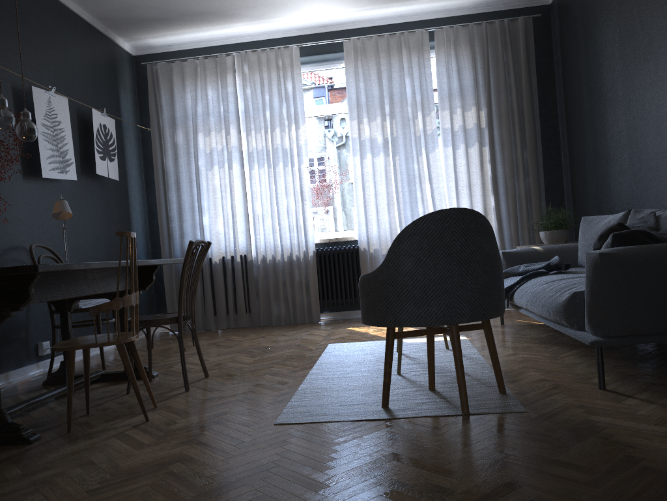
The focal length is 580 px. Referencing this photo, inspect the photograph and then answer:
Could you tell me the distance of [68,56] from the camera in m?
4.86

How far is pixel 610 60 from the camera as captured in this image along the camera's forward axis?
4.32 m

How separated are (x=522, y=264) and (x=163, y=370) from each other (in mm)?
2732

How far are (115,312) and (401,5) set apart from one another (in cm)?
419

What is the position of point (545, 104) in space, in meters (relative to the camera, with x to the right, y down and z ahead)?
(2.09, -1.53, 5.70)

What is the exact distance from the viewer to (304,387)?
296 cm

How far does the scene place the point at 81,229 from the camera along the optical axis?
15.8 feet

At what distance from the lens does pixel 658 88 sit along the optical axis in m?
3.60

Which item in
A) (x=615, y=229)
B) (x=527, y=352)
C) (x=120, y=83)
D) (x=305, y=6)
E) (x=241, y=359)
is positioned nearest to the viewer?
(x=615, y=229)

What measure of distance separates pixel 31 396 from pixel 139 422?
1152 mm

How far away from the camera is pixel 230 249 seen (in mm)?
5913

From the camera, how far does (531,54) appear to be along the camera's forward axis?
5.55 m

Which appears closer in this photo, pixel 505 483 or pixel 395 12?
pixel 505 483

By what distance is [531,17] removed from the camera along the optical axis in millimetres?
5528

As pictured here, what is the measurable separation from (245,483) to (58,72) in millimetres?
4158

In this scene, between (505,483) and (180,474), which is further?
(180,474)

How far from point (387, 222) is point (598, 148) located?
1.98m

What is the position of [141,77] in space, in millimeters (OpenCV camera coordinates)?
(-2043, -1934, 6131)

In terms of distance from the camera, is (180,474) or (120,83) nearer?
(180,474)

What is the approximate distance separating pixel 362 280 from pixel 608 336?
107 cm

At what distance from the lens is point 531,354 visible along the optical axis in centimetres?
333

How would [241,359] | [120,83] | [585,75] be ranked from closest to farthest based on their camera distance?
[241,359]
[585,75]
[120,83]

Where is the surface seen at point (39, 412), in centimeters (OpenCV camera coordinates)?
(-148, 77, 290)
